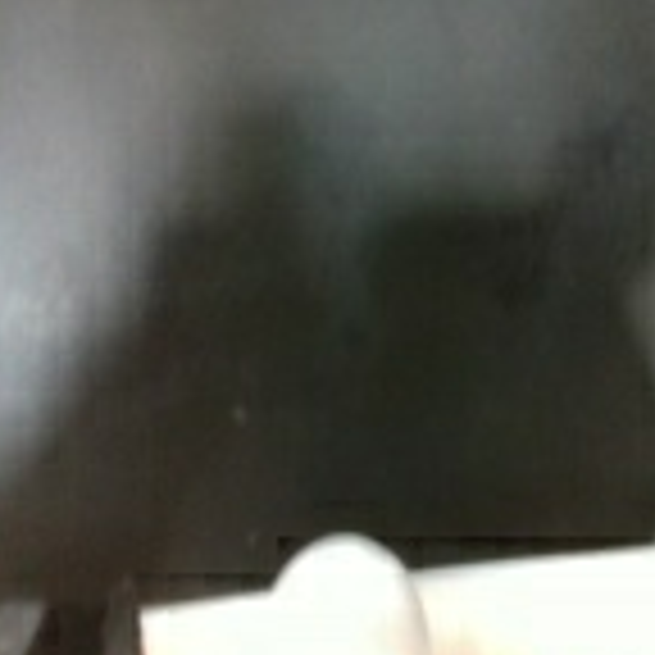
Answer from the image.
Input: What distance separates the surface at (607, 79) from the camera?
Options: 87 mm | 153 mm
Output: 87 mm
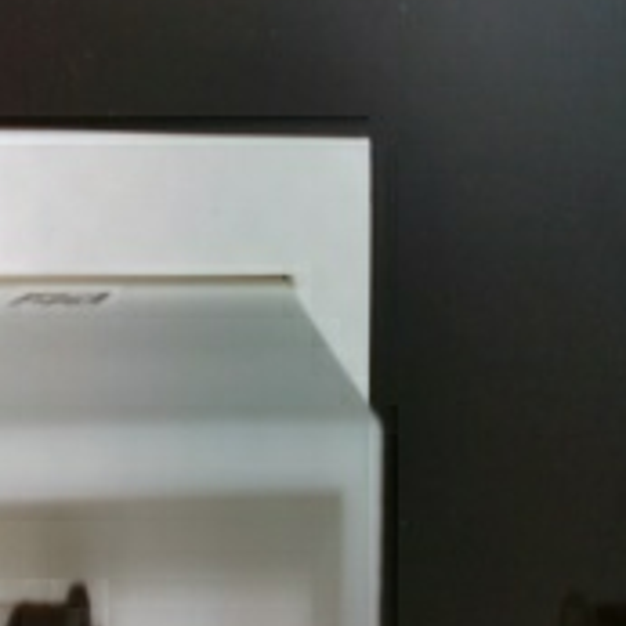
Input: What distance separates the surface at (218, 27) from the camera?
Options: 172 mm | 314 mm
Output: 172 mm
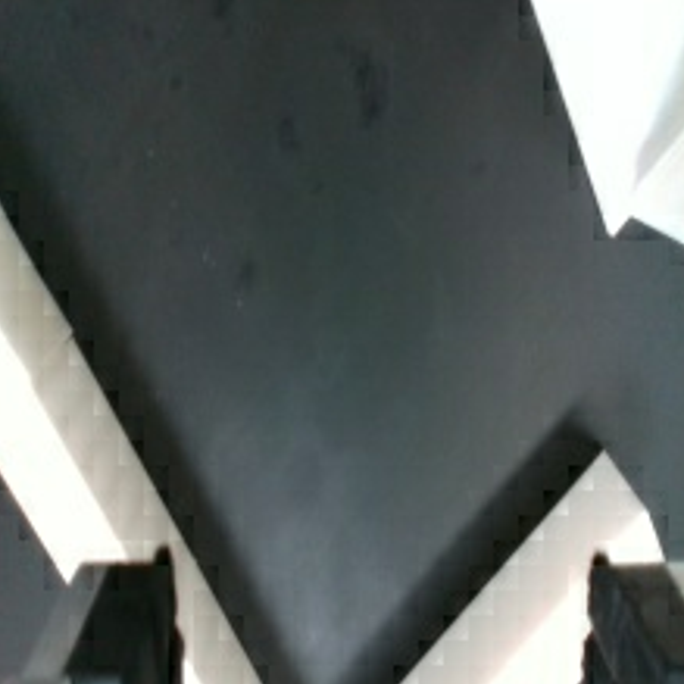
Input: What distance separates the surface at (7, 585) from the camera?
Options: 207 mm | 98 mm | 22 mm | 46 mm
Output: 207 mm
